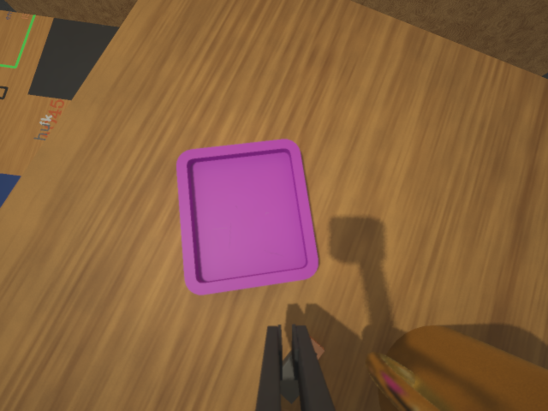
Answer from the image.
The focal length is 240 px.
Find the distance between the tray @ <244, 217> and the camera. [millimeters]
The camera is 169 mm from the tray @ <244, 217>.

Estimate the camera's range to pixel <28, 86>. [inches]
The camera is 7.2 in from pixel <28, 86>.

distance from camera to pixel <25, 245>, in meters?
0.163 m.

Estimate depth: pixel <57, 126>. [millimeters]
That's 179 mm.

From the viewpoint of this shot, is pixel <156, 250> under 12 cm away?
No

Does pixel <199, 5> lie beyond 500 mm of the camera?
No

